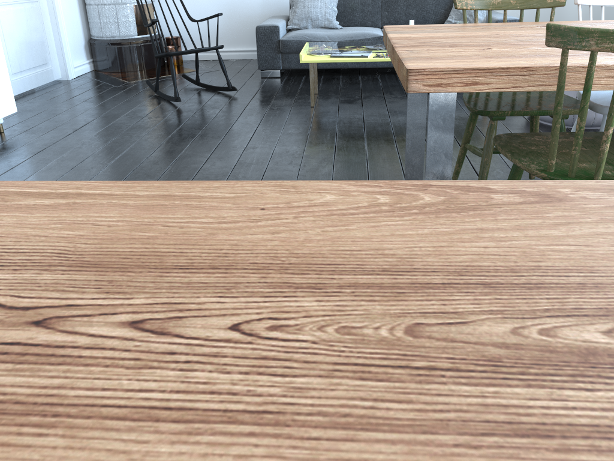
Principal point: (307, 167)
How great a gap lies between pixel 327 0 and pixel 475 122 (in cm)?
327

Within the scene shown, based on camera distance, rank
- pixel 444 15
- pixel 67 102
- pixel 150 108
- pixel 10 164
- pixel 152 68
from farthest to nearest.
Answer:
1. pixel 152 68
2. pixel 444 15
3. pixel 67 102
4. pixel 150 108
5. pixel 10 164

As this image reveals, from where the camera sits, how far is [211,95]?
4374 millimetres

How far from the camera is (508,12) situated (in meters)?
5.69

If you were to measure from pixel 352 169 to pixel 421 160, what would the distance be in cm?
47

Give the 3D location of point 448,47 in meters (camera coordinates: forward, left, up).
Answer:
(1.64, -0.44, 0.37)

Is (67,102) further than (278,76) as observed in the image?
No

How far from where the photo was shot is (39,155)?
3.05m

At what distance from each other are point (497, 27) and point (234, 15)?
430cm

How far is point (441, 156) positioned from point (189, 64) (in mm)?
4685

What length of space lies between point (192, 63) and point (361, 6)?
197cm

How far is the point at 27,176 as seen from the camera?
8.96 ft

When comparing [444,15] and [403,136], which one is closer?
[403,136]

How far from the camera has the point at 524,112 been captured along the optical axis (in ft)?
6.38

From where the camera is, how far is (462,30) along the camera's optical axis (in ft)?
6.62

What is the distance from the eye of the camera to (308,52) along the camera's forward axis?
32.1 ft

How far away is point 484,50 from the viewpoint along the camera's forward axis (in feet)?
5.14

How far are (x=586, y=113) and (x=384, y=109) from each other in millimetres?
2537

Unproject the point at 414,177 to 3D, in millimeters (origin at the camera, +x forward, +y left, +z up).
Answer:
(2309, -471, -43)

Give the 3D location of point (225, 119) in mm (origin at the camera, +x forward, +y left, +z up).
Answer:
(3647, 561, 334)

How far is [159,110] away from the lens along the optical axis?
13.0ft

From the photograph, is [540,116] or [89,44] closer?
[540,116]

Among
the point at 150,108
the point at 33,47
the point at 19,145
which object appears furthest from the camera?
the point at 33,47
